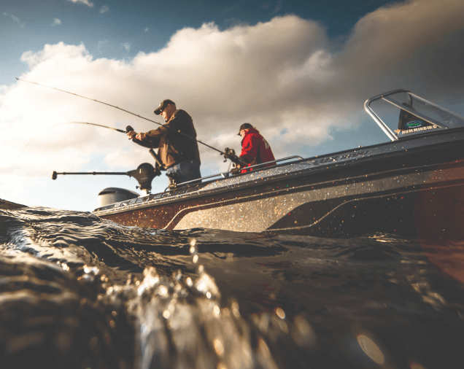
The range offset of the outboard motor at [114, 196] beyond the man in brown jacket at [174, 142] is 0.75 m.
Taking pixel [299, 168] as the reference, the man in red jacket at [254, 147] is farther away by 0.90 m.
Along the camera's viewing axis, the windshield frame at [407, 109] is 2.85 m out.
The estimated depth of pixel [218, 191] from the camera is 3.09 m.
